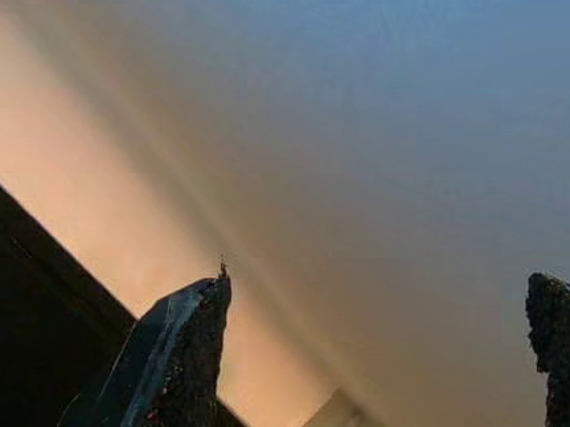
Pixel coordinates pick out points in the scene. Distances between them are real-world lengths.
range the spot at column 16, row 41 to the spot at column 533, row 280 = 89.0 centimetres.
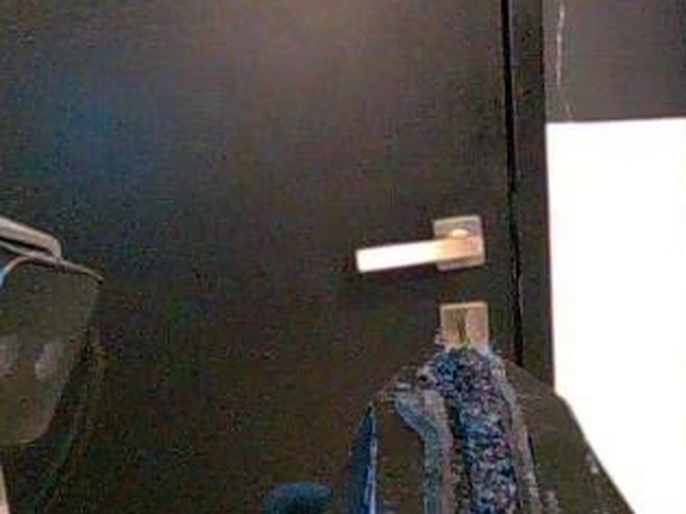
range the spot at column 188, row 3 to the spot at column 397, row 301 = 35.4 centimetres.
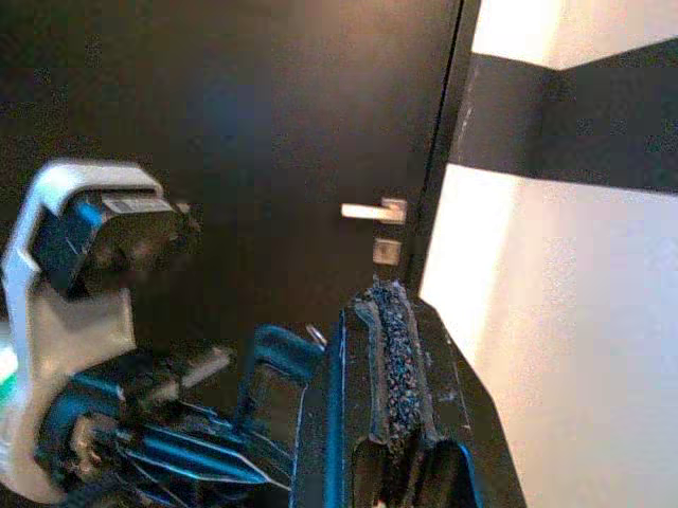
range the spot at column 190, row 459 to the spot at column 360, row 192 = 78.5 centimetres.
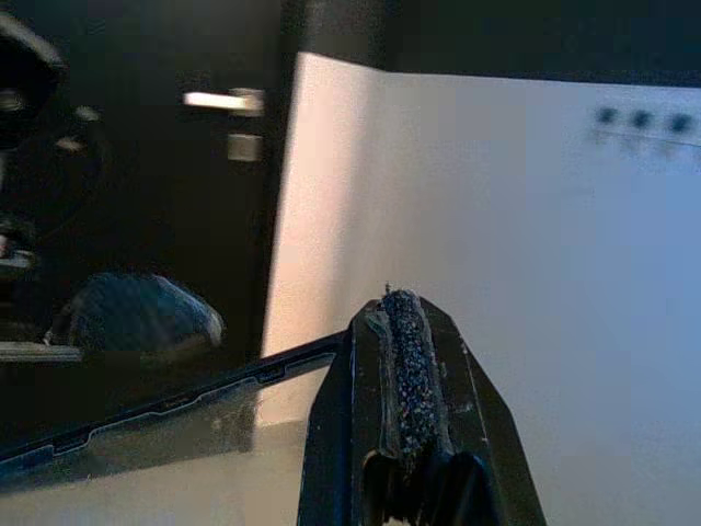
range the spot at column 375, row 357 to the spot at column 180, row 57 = 88.4 centimetres.
